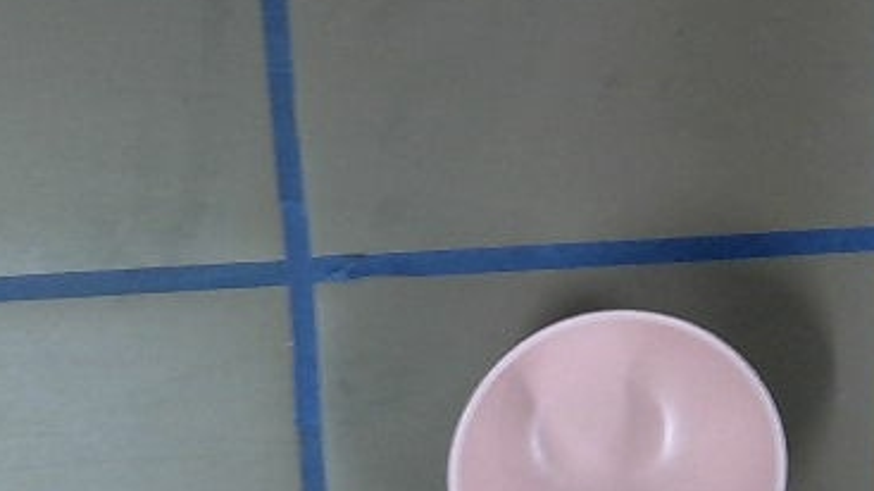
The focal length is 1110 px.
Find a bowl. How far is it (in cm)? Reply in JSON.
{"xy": [620, 444], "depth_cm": 44.0}
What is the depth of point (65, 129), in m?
0.412
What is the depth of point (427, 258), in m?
0.426
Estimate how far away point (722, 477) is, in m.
0.419
